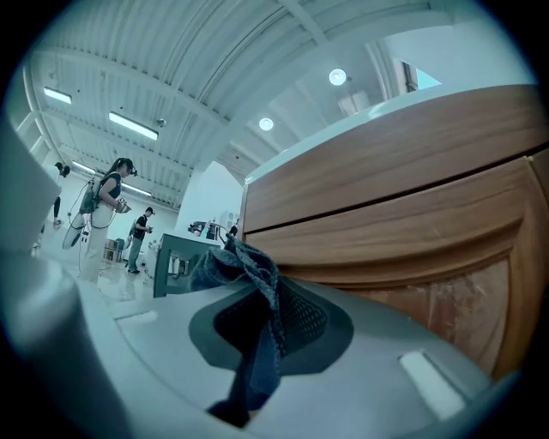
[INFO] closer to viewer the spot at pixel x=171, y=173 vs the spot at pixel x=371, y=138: spot at pixel x=371, y=138
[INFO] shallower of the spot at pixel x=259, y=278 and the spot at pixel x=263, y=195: spot at pixel x=259, y=278
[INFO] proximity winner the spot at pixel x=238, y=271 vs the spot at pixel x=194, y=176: spot at pixel x=238, y=271
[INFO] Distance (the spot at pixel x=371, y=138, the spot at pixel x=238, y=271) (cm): 14.6
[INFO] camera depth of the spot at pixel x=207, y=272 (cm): 9.4
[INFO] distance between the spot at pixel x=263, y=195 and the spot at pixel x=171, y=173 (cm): 460.7
